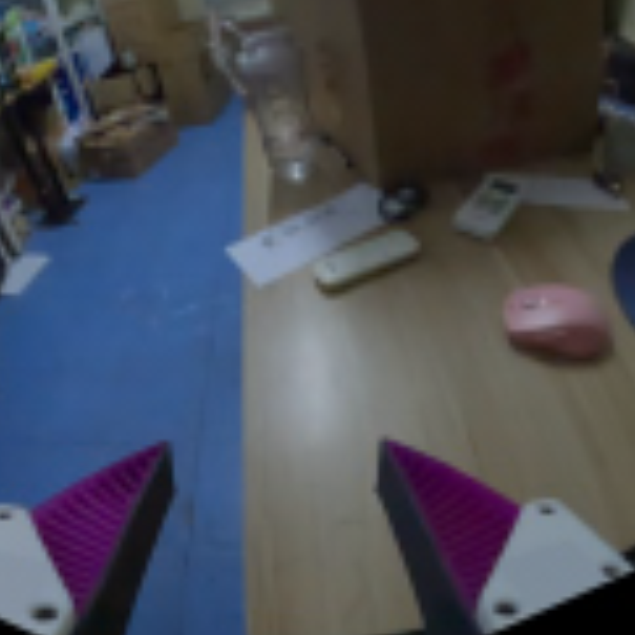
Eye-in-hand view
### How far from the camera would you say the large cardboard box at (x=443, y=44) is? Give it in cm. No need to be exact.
approx. 46 centimeters

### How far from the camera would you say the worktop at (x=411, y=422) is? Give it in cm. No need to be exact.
approx. 36 centimeters

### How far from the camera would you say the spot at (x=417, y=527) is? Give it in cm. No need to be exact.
approx. 11 centimeters

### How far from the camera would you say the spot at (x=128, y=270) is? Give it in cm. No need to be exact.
approx. 181 centimeters

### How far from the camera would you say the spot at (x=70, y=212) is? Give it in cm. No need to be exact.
approx. 226 centimeters

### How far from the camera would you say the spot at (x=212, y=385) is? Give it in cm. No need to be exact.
approx. 134 centimeters

